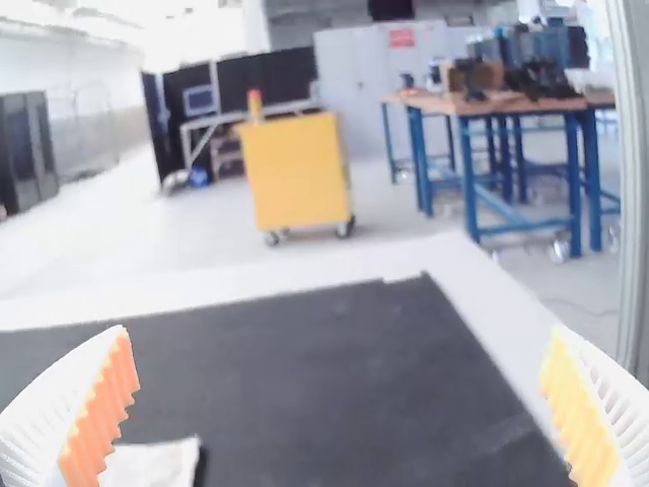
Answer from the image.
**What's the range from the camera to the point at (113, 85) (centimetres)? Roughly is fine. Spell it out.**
seven hundred sixteen centimetres

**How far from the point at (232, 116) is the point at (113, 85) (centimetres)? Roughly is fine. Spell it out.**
two hundred sixty-eight centimetres

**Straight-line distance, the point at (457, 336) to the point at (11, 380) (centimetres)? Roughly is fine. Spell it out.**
sixty-seven centimetres

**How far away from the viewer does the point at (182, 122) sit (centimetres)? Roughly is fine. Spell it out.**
six hundred thirteen centimetres

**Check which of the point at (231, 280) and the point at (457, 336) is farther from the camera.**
the point at (231, 280)

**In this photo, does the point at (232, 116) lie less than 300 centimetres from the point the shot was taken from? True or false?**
false

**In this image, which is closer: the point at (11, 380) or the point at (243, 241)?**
the point at (11, 380)

